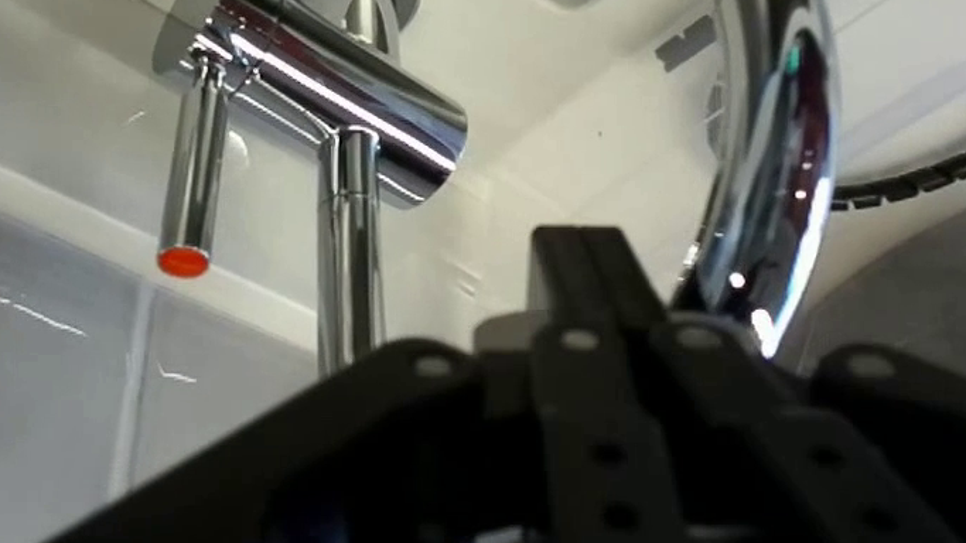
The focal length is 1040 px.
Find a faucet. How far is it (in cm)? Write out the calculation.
Pixel: (273, 48)
Edge pixels: (153, 67), (438, 187)
Size in pixels = sqrt((438 - 153)^2 + (187 - 67)^2) = 309 px
Real size ≈ 9.4 cm
Depth = focal length * real size / size in pixels = 1040 * 9.4 / 309 = 31.6 cm
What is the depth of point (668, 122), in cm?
40.8
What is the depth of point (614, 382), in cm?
11.7
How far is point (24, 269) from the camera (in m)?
0.292
